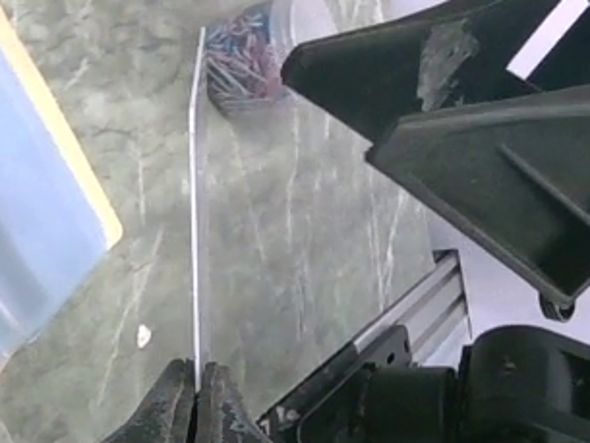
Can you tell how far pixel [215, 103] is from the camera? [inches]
I'd estimate 16.1 in.

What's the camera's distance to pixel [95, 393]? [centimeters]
Around 29.8 cm.

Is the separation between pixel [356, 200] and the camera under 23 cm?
No.

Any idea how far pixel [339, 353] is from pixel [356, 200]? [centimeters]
12.0 cm

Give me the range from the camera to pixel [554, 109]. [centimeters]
Somewhere near 21.0 cm.

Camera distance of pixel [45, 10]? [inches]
About 12.0 in from the camera.

